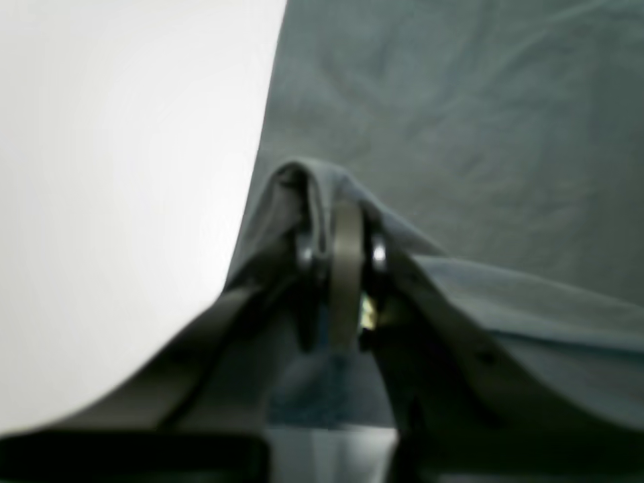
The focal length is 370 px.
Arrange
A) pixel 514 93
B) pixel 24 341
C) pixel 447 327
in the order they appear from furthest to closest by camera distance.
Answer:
pixel 514 93
pixel 24 341
pixel 447 327

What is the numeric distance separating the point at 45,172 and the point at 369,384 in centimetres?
18.6

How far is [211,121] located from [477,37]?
0.565 feet

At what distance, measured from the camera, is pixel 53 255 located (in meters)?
0.171

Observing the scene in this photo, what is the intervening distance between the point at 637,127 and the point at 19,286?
359mm

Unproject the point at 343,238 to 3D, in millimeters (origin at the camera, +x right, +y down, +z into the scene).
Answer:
(6, -1, 97)

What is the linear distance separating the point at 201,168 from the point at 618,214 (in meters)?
0.240

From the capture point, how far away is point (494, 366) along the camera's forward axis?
0.060 m

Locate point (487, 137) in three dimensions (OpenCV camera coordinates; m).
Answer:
(0.098, -0.062, 0.212)

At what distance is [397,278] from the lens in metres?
0.087

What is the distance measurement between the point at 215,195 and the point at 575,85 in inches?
9.21

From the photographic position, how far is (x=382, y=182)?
19.8cm

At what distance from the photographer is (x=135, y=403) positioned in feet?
0.178

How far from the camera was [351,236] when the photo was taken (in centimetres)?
9.8

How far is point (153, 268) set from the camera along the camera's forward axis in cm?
17.3

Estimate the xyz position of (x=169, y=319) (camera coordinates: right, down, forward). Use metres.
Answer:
(-0.069, 0.036, 0.168)

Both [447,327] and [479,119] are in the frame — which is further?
[479,119]

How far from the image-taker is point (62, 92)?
19.1cm

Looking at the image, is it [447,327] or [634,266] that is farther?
[634,266]

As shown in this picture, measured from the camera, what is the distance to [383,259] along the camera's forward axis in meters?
0.094

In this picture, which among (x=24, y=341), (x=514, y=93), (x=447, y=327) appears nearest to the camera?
(x=447, y=327)

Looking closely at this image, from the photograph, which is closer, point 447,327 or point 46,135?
point 447,327

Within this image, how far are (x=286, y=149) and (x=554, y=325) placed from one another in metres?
0.168
